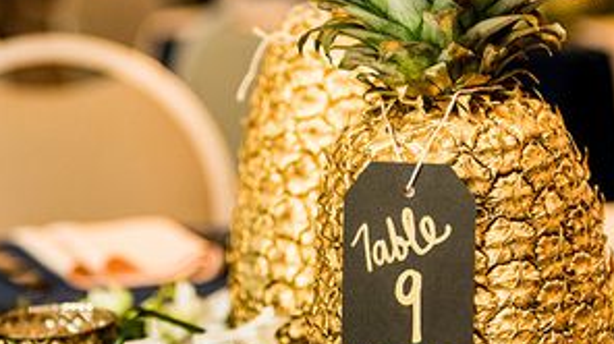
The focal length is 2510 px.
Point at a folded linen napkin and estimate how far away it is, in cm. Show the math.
Pixel: (121, 251)
Endpoints: (13, 241), (222, 258)
Apparent size = √((222 − 13)² + (258 − 241)²) = 210 px
Actual size ≈ 14.5 cm
Distance = focal length × actual size / apparent size = 2510 × 14.5 / 210 = 173.3 cm
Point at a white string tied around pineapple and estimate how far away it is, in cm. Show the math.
Pixel: (426, 146)
Endpoints: (403, 191), (455, 92)
Apparent size = √((455 − 403)² + (191 − 92)²) = 112 px
Actual size ≈ 5.1 cm
Distance = focal length × actual size / apparent size = 2510 × 5.1 / 112 = 114.3 cm
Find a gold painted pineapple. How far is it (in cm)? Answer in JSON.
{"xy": [287, 175], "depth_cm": 132.2}
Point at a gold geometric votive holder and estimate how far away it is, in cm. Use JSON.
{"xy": [44, 340], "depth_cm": 127.8}
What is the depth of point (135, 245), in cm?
175.5
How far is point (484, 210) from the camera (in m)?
1.138
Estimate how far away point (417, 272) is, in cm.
114.2
